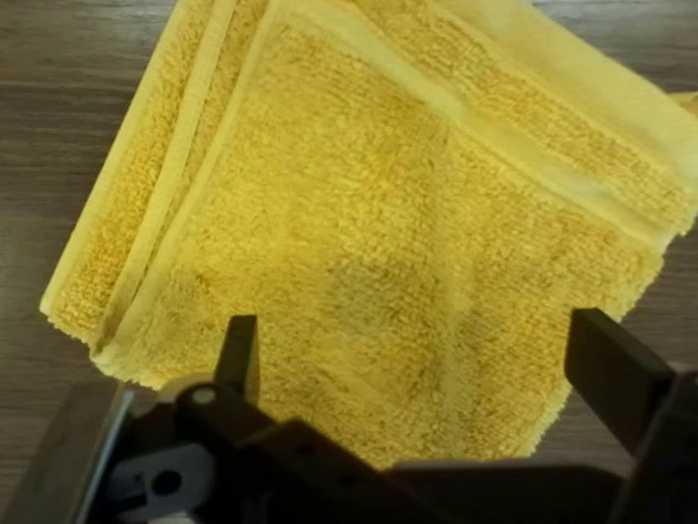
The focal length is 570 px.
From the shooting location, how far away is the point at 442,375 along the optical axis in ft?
0.660

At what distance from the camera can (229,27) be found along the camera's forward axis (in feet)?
0.596

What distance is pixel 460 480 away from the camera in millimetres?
89

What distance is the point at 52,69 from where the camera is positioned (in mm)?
188

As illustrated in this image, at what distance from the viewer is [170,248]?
19.3 centimetres

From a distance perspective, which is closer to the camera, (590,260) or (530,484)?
(530,484)

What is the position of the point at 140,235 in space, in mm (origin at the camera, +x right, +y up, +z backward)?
(-71, 9, -193)

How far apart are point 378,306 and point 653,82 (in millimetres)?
116

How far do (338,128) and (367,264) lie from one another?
0.046m

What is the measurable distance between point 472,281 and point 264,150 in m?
0.083

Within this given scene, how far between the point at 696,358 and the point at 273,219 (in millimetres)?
164

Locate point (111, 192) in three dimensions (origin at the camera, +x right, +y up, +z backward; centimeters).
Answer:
(-8.0, 2.3, -19.0)

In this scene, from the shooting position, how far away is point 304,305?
0.199 m

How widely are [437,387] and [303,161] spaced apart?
0.300ft

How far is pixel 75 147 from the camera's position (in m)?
0.194

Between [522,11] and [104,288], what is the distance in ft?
0.538

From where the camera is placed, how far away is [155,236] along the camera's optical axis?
7.58 inches

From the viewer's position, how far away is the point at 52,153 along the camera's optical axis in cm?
19.5

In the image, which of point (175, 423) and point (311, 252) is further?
point (311, 252)

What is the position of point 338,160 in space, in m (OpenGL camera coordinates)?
(-0.004, 0.033, -0.188)

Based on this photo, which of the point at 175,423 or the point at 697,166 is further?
the point at 697,166
